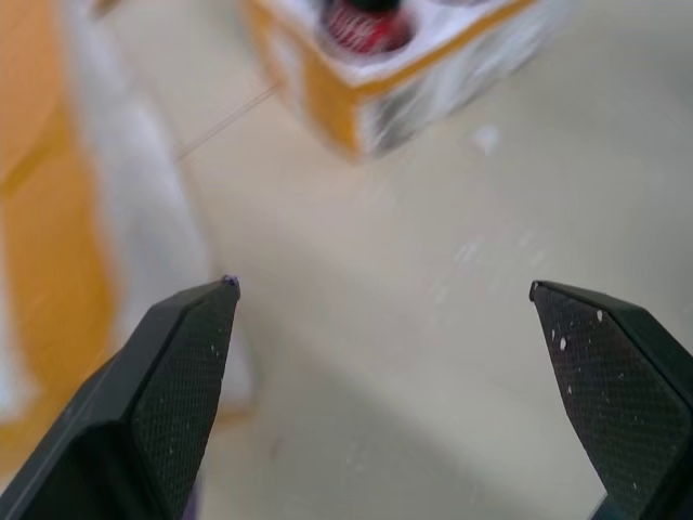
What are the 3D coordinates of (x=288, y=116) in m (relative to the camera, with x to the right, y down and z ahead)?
(-0.050, -0.125, 0.367)

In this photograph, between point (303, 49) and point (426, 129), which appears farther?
point (426, 129)

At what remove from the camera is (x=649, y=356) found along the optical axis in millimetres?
65

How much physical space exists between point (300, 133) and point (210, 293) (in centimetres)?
29.5

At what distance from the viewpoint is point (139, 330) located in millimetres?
71

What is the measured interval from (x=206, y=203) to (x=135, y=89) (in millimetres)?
146

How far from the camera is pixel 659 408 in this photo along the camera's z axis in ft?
0.203

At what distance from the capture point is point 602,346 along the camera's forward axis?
0.250 feet

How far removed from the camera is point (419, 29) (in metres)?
0.276

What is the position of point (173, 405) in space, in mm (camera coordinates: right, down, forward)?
(-28, 23, 68)

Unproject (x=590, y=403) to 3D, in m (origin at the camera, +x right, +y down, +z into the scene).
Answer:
(0.046, 0.027, 0.080)

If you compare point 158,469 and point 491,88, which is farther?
point 491,88

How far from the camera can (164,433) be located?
2.53 inches

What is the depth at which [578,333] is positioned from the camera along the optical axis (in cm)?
8.4

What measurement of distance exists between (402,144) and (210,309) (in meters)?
0.293

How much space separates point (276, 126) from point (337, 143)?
58 mm

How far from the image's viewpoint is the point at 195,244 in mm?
317

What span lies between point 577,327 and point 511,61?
0.344 meters

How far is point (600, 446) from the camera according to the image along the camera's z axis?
0.077m

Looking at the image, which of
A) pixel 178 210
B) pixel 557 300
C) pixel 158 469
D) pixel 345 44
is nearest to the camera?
pixel 158 469

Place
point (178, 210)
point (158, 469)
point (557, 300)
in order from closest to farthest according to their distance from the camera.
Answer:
point (158, 469), point (557, 300), point (178, 210)

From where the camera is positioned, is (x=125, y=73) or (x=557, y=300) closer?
(x=557, y=300)
